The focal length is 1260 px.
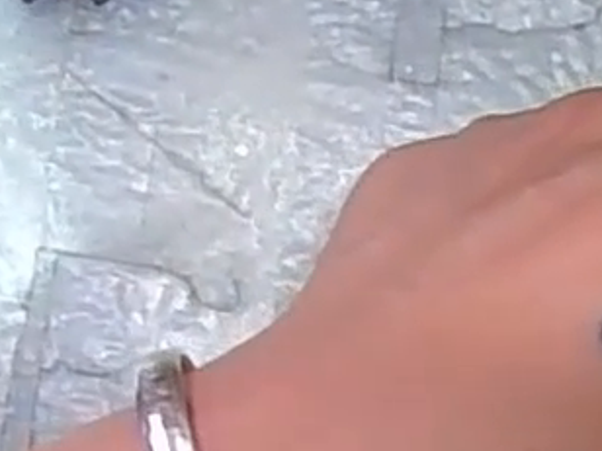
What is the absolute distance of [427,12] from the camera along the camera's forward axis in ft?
0.778

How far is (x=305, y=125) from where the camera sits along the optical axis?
23.3 cm

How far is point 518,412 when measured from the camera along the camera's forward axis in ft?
0.471

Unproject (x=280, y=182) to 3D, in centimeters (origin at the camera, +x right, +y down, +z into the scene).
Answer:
(-0.4, -0.8, 23.2)

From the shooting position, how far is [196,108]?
23.3 cm

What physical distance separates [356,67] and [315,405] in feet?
0.337

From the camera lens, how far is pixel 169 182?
23.1 centimetres

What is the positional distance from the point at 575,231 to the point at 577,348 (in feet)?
0.056

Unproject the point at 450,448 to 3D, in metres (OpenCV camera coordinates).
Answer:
(0.016, 0.024, 0.141)

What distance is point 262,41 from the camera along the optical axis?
0.235 metres

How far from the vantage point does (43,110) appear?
231mm

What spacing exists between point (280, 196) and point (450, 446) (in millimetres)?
97

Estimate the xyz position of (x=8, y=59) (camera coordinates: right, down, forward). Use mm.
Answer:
(-55, -31, 233)

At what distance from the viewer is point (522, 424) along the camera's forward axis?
0.469ft

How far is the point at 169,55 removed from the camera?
234mm
